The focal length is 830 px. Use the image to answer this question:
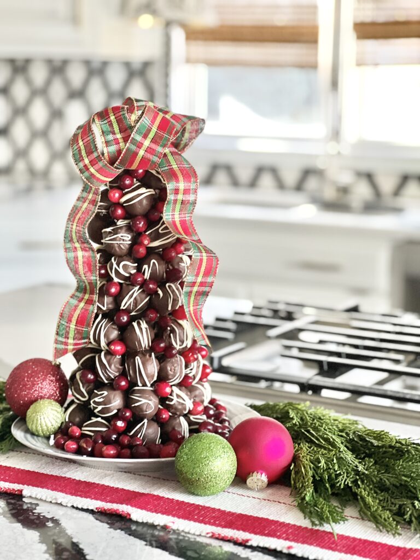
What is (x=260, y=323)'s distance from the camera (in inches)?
57.2

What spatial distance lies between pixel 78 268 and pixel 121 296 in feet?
0.17

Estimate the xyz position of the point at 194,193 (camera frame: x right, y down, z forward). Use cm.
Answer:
(-1, -9, 82)

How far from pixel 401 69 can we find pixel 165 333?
115 inches

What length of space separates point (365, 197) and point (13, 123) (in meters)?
1.63

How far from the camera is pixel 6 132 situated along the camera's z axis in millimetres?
3795

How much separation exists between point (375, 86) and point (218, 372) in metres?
2.68

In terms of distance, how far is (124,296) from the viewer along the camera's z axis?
2.66 feet

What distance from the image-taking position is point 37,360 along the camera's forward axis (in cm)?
89

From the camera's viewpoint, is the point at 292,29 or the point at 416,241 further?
the point at 292,29

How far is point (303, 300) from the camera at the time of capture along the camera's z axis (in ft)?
8.81

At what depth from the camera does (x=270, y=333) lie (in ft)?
4.50

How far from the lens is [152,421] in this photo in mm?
811

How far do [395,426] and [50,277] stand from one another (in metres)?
1.66

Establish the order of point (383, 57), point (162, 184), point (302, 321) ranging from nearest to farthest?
point (162, 184) → point (302, 321) → point (383, 57)

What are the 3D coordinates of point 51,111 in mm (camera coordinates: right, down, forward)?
(-737, -780, 3830)

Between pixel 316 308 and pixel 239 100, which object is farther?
pixel 239 100

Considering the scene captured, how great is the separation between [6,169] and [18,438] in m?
3.11

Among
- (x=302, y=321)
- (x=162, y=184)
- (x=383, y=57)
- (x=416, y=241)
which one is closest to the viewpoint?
(x=162, y=184)

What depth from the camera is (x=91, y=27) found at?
304 cm

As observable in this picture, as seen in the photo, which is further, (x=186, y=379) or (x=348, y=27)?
(x=348, y=27)

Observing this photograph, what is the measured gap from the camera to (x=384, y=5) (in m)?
3.40

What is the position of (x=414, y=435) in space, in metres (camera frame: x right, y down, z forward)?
(0.23, 0.17, 0.92)
